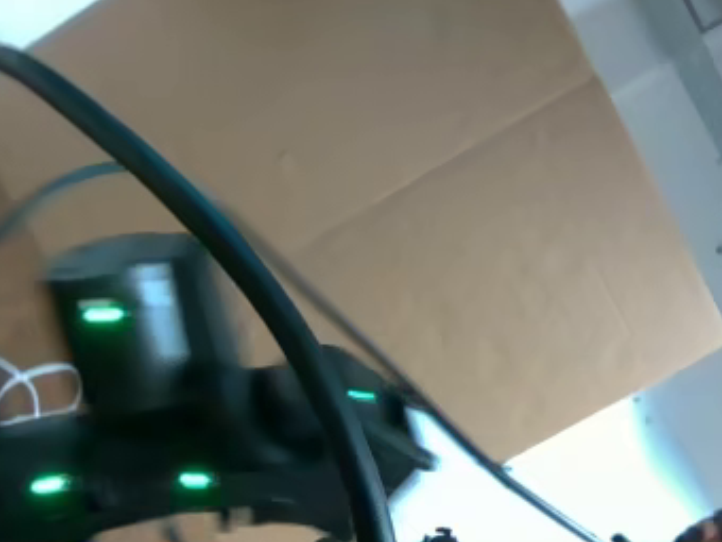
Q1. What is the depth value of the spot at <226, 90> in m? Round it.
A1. 0.92 meters

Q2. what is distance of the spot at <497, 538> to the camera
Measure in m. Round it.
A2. 0.33 meters

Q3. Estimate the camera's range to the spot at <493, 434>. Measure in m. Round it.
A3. 0.92 meters

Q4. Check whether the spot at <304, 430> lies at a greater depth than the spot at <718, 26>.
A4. No

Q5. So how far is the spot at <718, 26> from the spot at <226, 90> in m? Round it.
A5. 2.35 meters

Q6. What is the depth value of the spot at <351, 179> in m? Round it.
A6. 0.91 meters

